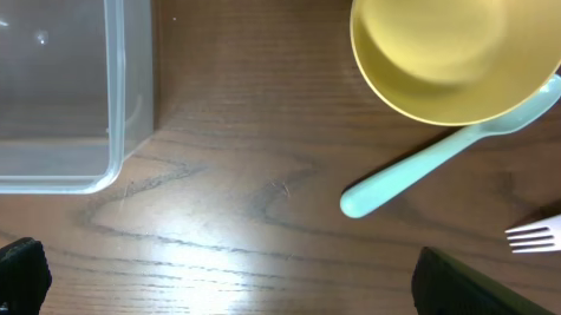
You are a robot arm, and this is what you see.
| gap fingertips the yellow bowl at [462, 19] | 9.7 in |
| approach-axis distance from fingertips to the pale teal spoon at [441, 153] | 6.4 in |
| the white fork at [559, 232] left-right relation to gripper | right |
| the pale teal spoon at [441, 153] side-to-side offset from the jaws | right 5.8 in |
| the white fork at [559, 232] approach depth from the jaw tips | 5.4 in |
